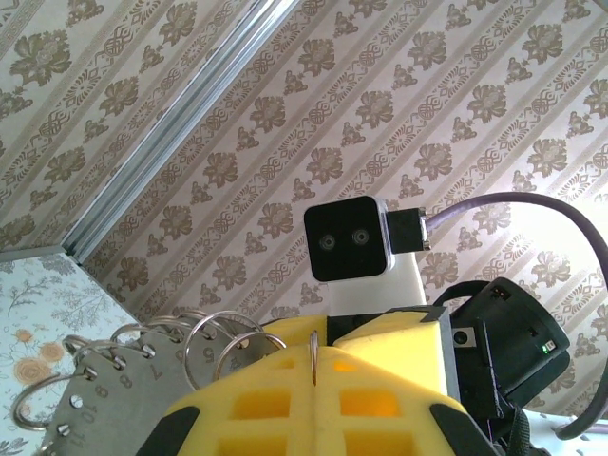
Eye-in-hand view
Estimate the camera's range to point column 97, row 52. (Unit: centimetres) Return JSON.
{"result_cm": 45.2}

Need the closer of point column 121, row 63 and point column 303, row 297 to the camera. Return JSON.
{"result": "point column 121, row 63"}

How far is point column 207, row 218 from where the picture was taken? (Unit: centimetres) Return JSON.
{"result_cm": 70.5}

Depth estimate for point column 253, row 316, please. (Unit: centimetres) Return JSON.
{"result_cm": 70.8}

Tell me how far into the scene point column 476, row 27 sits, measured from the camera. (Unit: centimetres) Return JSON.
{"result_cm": 63.9}

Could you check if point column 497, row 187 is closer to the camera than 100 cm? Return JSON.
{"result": true}

